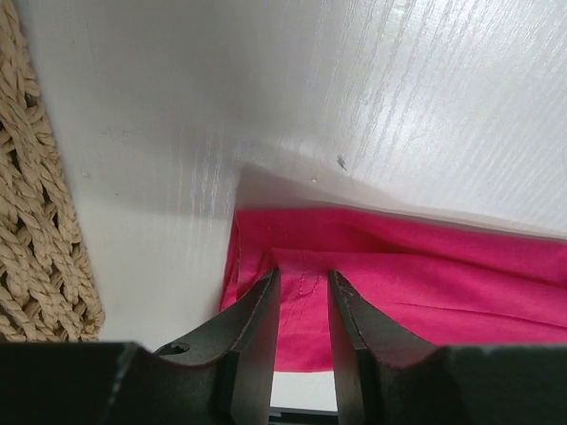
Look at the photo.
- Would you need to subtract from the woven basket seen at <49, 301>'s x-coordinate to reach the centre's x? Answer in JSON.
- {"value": "no"}
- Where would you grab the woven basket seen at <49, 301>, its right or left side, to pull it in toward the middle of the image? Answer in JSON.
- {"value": "right"}
